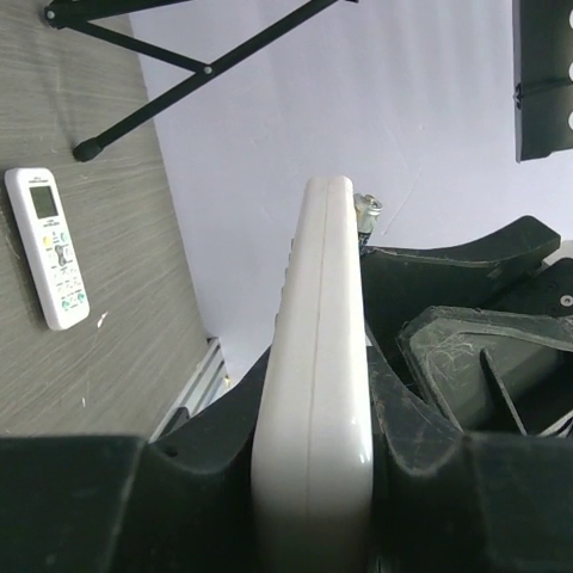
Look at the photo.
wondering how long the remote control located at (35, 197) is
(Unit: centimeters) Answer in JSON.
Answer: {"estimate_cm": 13.2}
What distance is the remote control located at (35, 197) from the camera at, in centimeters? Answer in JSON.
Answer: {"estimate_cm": 40.8}
